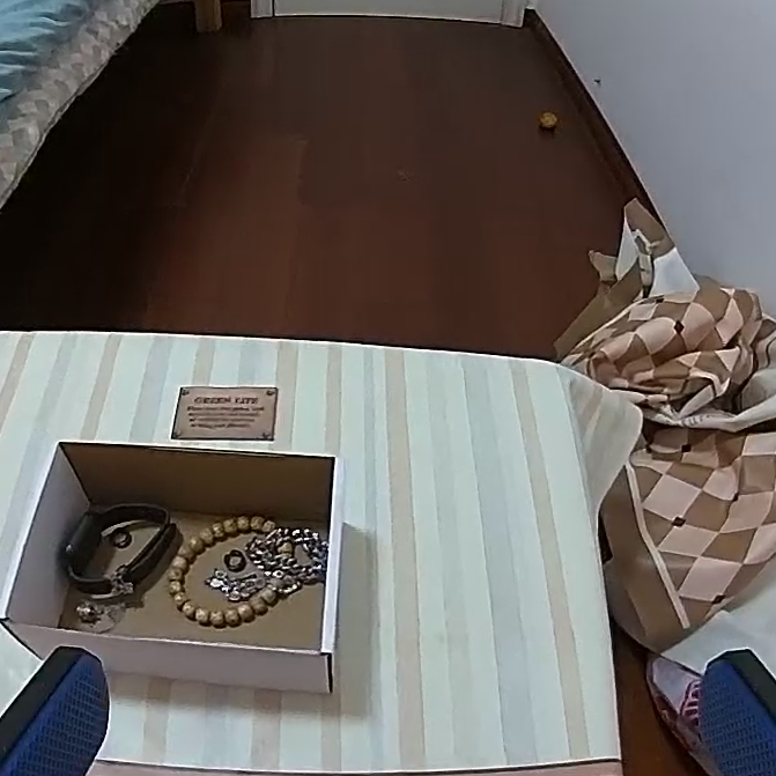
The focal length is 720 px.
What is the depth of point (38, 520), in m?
0.369
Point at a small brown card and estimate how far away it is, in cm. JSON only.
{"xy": [211, 413], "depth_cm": 50.5}
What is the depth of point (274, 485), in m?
0.425
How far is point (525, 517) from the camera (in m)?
0.472
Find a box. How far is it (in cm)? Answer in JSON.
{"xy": [263, 664], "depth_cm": 35.2}
